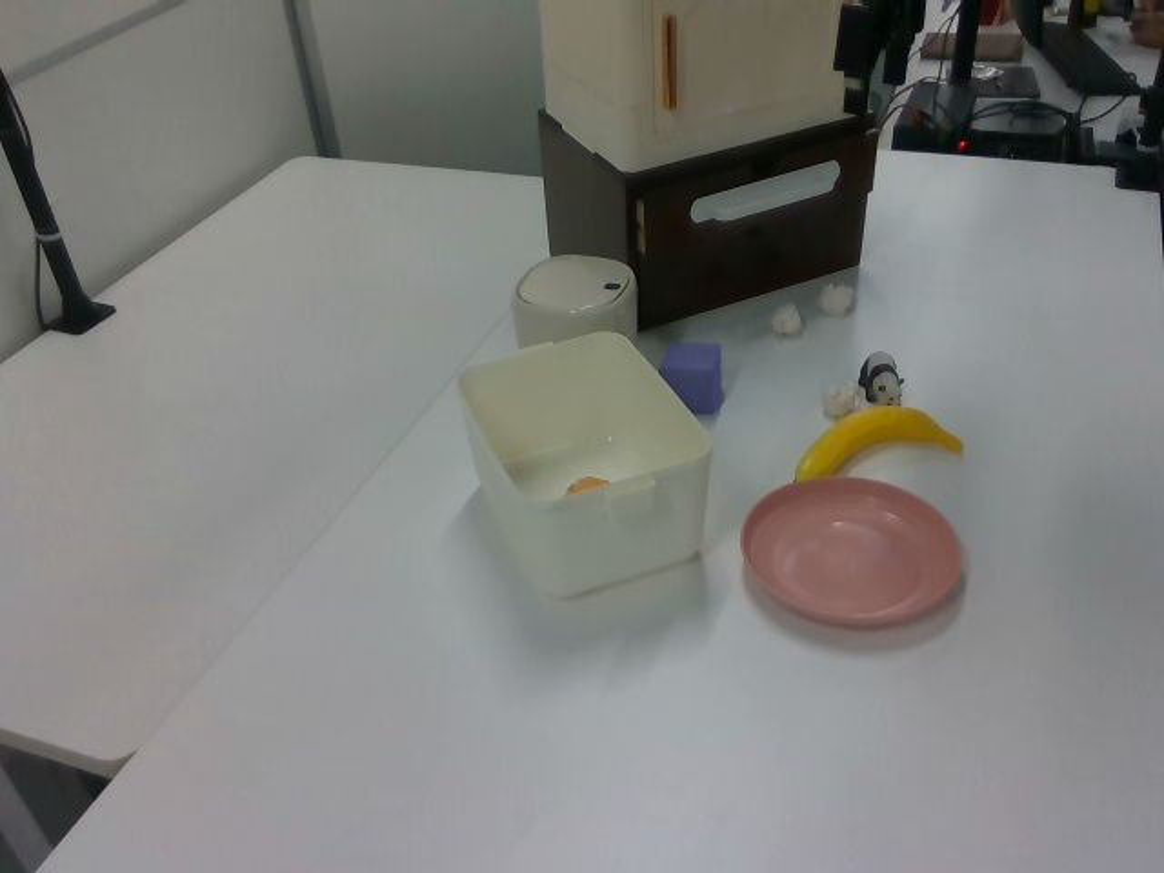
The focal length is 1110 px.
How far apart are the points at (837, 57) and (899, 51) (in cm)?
12.0
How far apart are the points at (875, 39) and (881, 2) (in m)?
0.038
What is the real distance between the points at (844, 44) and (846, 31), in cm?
1.1
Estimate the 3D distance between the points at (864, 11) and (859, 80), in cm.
6.6
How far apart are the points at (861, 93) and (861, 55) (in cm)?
4.8
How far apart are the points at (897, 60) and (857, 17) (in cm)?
13.2
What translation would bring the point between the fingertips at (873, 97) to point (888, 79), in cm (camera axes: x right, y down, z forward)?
2.2, -2.7, 2.7
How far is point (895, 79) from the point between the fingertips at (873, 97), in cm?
4.4
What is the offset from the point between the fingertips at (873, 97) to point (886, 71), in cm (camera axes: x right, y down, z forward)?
1.9, -3.3, 2.5
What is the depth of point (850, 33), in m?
0.987
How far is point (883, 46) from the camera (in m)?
1.009
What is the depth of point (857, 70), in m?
0.994
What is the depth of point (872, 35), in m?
1.019
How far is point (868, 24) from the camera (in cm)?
97.9
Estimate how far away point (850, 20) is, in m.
0.981
